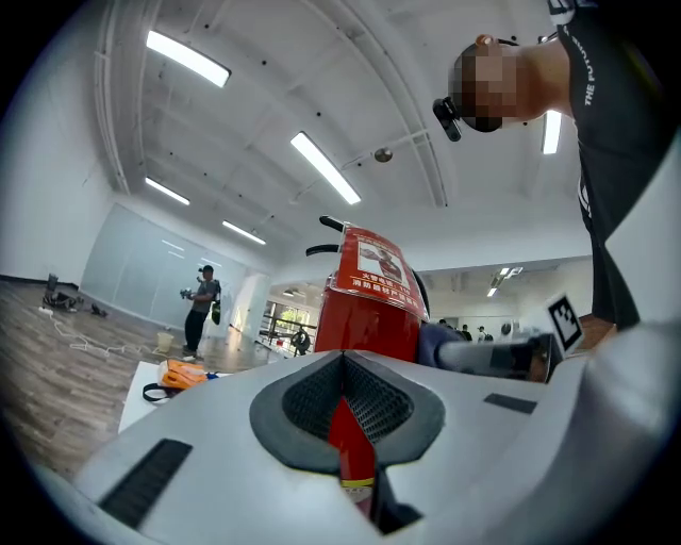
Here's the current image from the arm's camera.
Input: Between pixel (292, 229) and pixel (414, 257), which is further from where the shot was taken?
Output: pixel (292, 229)
Input: How much more distant than pixel (377, 365) is pixel (389, 220), in feet? Leave out the unit.
Output: 10.4
Input: Order pixel (251, 380) and pixel (263, 188) by distance to the camera: which is closest?
Output: pixel (251, 380)
